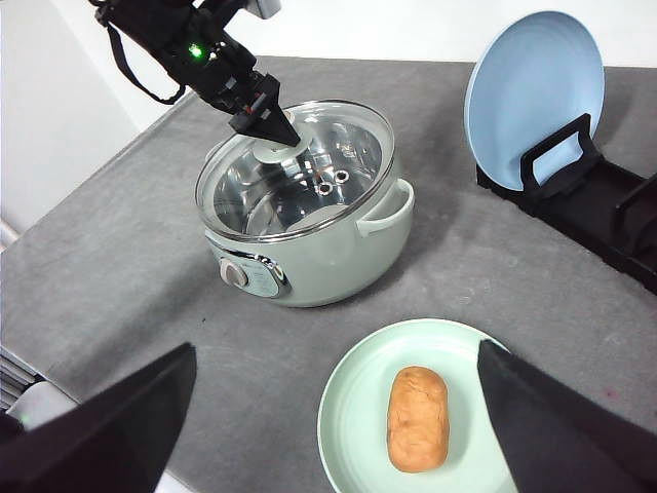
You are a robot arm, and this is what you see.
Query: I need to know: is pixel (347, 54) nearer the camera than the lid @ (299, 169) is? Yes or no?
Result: no
